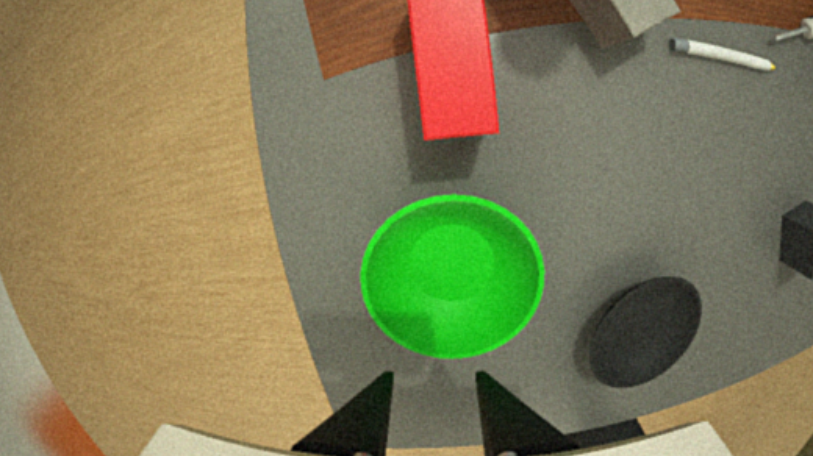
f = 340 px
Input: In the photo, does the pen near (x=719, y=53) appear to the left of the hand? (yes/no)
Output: no
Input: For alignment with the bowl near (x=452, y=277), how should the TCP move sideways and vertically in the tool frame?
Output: right by 11 mm, up by 0 mm
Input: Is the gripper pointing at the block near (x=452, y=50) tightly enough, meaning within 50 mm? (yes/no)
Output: no
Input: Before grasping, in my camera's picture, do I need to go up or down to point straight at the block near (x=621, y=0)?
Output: up
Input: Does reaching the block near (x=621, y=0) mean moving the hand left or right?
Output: right
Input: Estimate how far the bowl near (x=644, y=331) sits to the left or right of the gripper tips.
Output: right by 160 mm
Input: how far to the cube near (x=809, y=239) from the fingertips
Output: 311 mm
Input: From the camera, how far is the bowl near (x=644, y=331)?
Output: 220 mm
